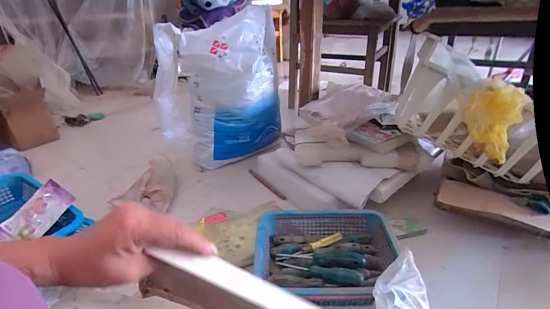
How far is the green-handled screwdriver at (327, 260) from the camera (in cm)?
60.9
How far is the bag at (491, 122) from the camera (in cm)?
62.8
